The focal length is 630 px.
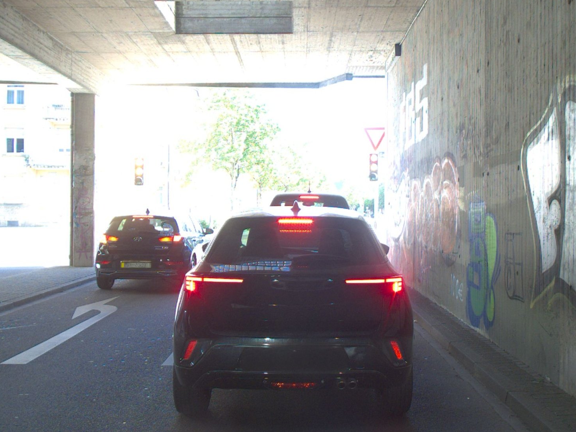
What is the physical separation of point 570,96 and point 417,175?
6487mm

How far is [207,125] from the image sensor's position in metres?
60.3

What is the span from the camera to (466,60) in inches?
325

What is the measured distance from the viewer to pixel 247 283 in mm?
4310

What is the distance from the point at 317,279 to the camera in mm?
4300

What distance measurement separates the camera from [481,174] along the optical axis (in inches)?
297

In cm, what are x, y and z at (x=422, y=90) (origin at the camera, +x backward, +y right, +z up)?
(-1125, 242, 215)

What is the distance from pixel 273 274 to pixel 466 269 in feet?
15.3

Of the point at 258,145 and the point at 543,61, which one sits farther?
the point at 258,145

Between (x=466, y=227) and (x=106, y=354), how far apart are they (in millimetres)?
4664

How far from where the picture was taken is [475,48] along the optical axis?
785 centimetres

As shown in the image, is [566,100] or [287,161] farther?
[287,161]

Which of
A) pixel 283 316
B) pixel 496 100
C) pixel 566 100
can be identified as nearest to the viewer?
pixel 283 316

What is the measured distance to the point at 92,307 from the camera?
9.90 meters

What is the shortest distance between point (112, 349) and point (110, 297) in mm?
4167

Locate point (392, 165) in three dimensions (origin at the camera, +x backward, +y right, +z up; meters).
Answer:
(-15.00, 2.48, 1.15)

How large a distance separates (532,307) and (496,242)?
3.87 feet

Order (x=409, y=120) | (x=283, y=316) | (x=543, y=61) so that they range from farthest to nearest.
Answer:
(x=409, y=120) → (x=543, y=61) → (x=283, y=316)

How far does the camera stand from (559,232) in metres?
5.31

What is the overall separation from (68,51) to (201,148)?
4280 cm

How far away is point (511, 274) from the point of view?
6.51m

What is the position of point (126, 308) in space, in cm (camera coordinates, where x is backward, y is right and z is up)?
(-987, -246, -135)
